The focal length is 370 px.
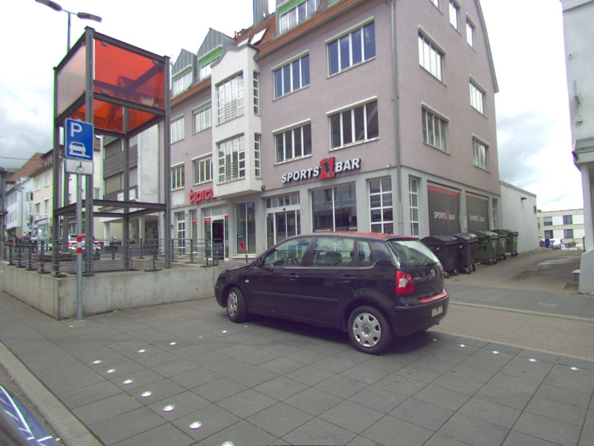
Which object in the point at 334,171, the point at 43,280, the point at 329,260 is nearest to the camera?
the point at 329,260

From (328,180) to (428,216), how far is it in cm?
419

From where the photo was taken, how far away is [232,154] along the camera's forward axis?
1868 cm

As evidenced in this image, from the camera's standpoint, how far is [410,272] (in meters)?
4.26

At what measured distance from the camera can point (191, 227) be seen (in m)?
22.7

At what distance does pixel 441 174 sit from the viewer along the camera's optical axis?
15199 mm

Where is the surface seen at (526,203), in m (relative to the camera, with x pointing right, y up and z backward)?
(16.66, 1.34, -26.31)

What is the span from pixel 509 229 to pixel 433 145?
336 inches

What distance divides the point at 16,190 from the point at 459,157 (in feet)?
203

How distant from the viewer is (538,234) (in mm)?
28342

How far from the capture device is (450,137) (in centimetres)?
1628

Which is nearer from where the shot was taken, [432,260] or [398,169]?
[432,260]

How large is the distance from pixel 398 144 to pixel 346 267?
9.09 meters

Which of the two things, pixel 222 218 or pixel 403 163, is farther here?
pixel 222 218

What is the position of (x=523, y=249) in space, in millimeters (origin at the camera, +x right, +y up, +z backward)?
(15282, -1736, -24539)

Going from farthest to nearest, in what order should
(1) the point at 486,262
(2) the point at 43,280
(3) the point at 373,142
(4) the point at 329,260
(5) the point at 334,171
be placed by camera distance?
(1) the point at 486,262 → (5) the point at 334,171 → (3) the point at 373,142 → (2) the point at 43,280 → (4) the point at 329,260

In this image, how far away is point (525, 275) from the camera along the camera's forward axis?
12.6 meters

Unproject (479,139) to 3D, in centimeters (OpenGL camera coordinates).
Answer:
(961, 426, -1922)

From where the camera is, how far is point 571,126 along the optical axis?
946 cm

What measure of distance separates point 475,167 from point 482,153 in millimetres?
1967

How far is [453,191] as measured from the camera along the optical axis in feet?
54.1

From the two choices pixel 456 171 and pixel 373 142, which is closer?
pixel 373 142

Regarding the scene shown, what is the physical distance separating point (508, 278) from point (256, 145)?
12.2 m
